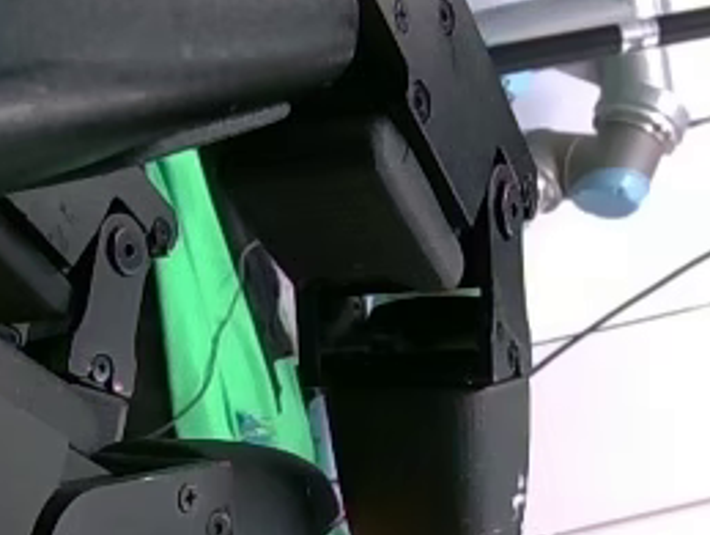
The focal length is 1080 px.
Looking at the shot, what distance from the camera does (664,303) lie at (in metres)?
2.047

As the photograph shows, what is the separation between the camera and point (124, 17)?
0.253 ft

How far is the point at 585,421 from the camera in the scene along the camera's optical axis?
209.8 centimetres

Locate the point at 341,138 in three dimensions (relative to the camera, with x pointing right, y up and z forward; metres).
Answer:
(-0.001, 0.013, 0.112)

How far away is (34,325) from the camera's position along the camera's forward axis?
0.126 metres

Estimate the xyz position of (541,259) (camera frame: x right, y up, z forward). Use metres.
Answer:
(0.350, 0.013, 2.021)

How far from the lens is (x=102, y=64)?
0.075 m

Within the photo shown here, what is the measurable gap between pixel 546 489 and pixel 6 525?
6.940ft

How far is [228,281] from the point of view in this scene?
117.4 centimetres

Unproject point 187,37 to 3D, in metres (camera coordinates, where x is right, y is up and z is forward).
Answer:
(-0.012, 0.017, 0.082)

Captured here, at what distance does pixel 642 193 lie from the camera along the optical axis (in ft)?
5.650

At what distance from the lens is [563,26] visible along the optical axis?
5.693 ft

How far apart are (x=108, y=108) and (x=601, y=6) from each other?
1.744 m

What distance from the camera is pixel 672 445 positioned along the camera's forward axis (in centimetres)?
211.0

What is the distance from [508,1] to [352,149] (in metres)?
1.720
